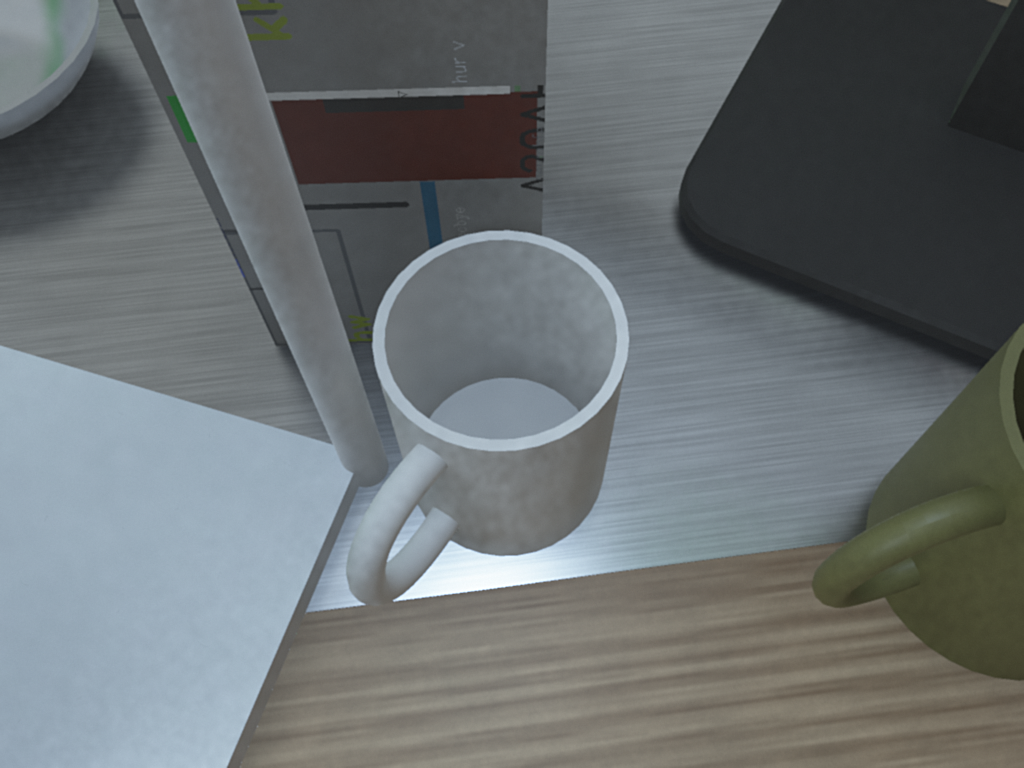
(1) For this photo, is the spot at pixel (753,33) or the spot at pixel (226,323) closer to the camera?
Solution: The spot at pixel (226,323).
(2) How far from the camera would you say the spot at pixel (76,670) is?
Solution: I'd say 26.7 centimetres.
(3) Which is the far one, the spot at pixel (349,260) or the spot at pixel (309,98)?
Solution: the spot at pixel (349,260)
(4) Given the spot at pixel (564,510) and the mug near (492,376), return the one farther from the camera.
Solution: The mug near (492,376) is deeper.
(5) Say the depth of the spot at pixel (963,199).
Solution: 34.5 centimetres or so.
